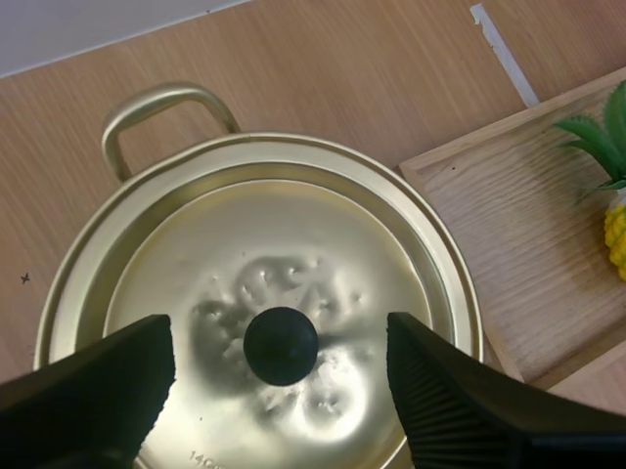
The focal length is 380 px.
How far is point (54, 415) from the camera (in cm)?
6.5
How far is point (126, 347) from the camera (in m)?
0.09
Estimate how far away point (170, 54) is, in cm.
24.1
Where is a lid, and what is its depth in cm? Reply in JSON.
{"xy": [265, 235], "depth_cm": 15.5}
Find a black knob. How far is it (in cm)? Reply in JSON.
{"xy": [281, 344], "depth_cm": 12.3}
